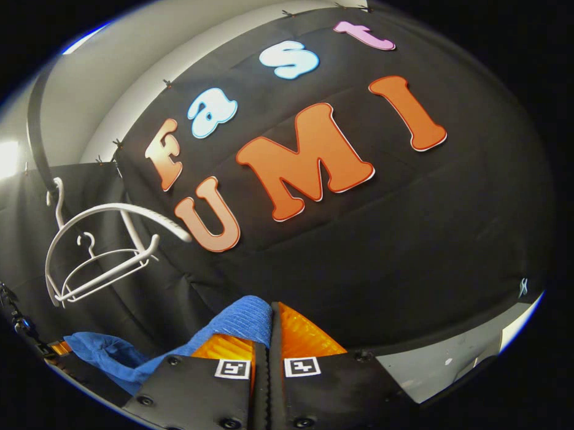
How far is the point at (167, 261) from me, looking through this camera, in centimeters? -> 94.5 cm
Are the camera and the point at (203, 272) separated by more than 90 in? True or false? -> False
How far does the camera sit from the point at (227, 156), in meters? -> 0.693 m
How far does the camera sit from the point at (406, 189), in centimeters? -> 58.3 cm
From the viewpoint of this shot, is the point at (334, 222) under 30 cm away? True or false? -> False
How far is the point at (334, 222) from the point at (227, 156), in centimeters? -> 48.4 cm
